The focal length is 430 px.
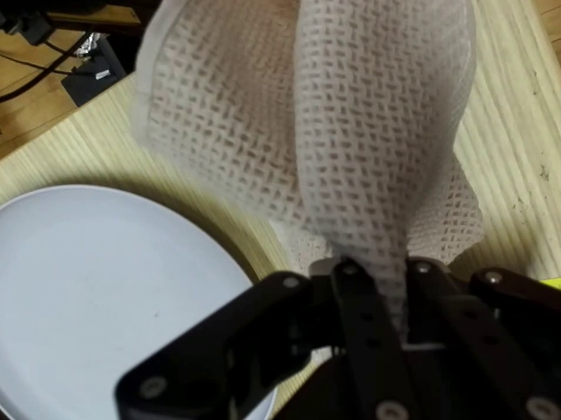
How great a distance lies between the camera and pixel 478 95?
9.77 inches

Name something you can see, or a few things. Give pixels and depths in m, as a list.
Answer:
- table (515,117): 0.247 m
- beige cloth (363,117): 0.145 m

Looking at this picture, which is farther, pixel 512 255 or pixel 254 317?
pixel 512 255

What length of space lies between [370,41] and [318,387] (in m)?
0.115

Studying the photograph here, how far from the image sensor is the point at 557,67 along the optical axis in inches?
9.43

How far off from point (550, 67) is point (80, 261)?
0.334m

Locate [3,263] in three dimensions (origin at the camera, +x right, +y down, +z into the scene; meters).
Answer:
(-0.214, 0.042, 0.335)

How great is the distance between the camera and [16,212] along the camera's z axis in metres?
0.317

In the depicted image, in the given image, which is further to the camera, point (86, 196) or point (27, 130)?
point (27, 130)

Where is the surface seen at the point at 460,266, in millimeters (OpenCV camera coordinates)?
(118, 37, 280)

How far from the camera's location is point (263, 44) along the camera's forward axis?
167 millimetres

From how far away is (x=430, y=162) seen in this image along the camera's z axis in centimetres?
15.6

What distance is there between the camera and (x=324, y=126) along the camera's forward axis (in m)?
0.144

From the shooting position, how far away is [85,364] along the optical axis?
35.5cm

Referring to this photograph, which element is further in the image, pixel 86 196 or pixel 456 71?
pixel 86 196

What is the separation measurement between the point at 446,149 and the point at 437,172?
1.0cm

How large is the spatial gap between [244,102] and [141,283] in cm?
21.5

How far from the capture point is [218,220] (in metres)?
0.296
